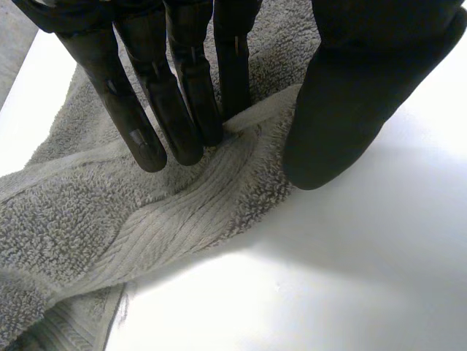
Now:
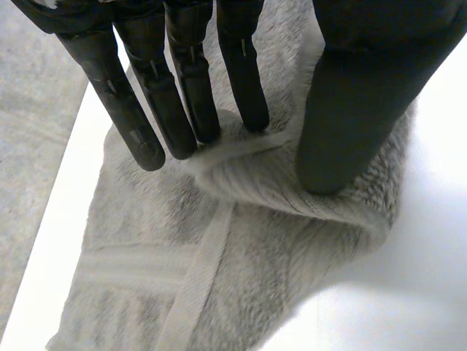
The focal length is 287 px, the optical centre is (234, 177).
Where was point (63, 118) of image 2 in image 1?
[13, 52]
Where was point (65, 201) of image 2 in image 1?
[6, 131]
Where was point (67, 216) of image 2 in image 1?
[7, 144]
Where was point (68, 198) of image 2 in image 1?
[9, 128]
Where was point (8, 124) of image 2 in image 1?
out of view
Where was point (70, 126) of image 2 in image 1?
[20, 61]
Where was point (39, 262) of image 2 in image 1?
out of view
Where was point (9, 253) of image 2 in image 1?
out of view
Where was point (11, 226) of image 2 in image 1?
out of view
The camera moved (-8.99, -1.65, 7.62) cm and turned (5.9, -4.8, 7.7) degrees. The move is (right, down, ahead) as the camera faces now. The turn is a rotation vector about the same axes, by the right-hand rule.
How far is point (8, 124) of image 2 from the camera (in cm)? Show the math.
In image 1: out of view, so can't triangulate
Depth ~ 50.0 cm
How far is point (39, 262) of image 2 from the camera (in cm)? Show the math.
In image 1: out of view, so can't triangulate
Depth ~ 45.8 cm
